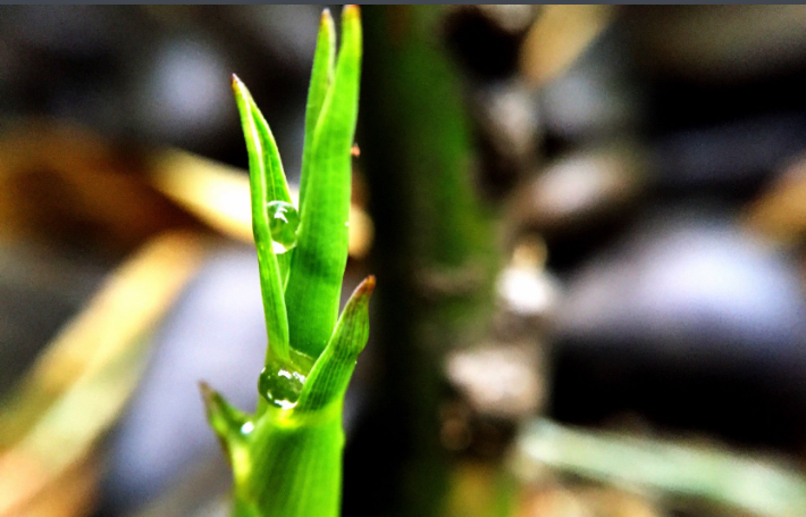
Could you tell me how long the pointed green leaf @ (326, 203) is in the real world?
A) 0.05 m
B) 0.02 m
B

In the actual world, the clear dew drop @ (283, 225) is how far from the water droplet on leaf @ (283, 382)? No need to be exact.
0.01 m

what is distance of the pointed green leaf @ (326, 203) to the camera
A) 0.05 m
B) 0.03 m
A

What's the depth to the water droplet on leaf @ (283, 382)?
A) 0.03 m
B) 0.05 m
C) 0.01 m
B

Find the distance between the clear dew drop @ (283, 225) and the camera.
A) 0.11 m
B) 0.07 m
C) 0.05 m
C

